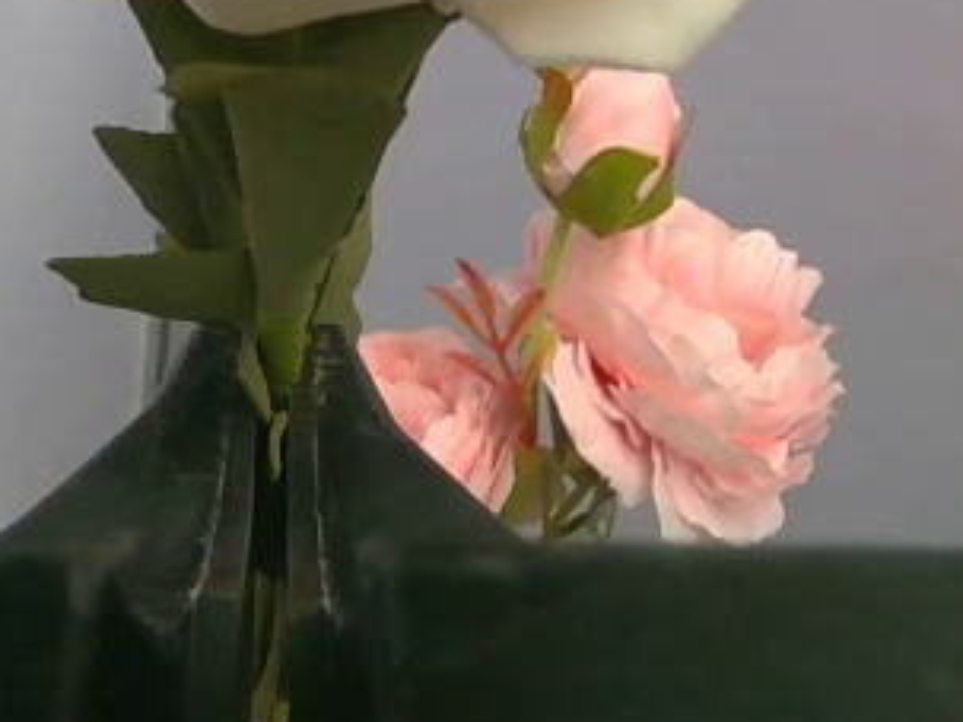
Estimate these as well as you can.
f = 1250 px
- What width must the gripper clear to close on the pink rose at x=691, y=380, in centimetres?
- The pink rose at x=691, y=380: about 5.2 centimetres.
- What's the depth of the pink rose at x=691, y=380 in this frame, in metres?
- Close to 0.217 metres.
